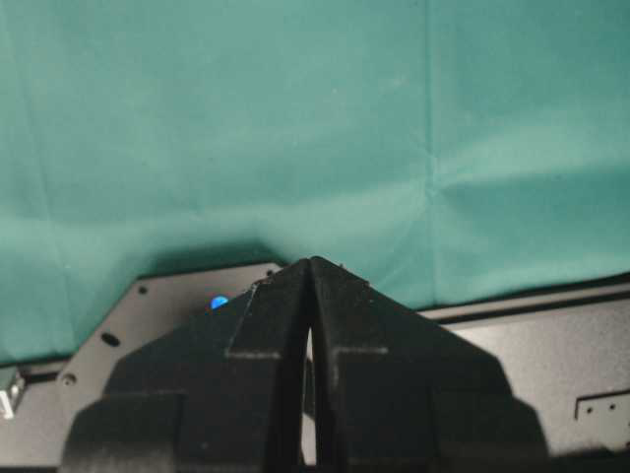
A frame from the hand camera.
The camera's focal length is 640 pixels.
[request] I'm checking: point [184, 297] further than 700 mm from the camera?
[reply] No.
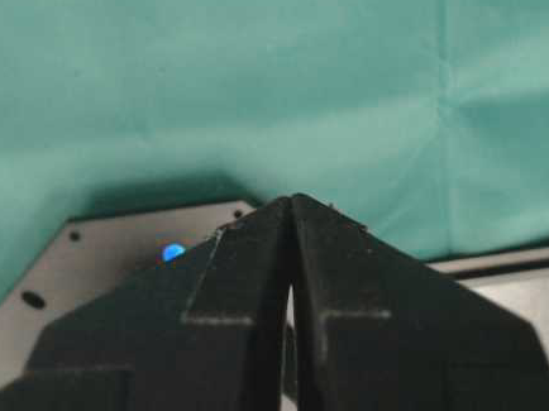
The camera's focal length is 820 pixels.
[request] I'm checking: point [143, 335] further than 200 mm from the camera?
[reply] No.
